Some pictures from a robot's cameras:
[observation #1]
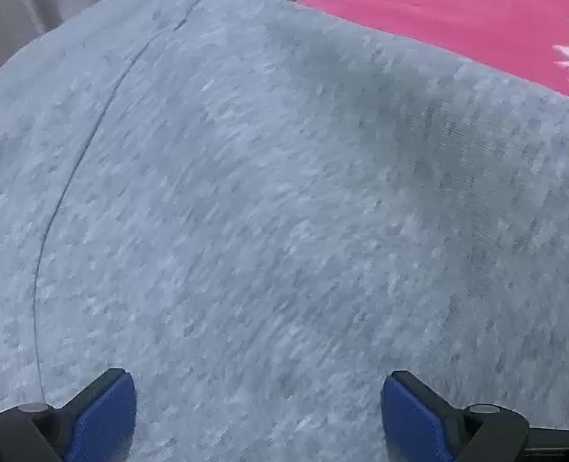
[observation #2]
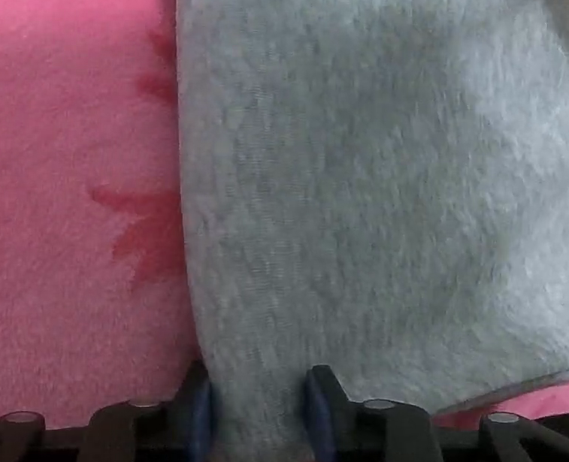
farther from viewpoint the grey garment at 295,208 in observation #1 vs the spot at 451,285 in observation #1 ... the grey garment at 295,208 in observation #1
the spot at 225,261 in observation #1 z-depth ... 170 millimetres
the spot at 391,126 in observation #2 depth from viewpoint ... 172 millimetres
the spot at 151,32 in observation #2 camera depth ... 159 millimetres
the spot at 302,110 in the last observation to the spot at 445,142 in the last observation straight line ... 57 millimetres
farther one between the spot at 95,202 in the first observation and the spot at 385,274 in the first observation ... the spot at 95,202 in the first observation
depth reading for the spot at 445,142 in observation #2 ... 185 millimetres
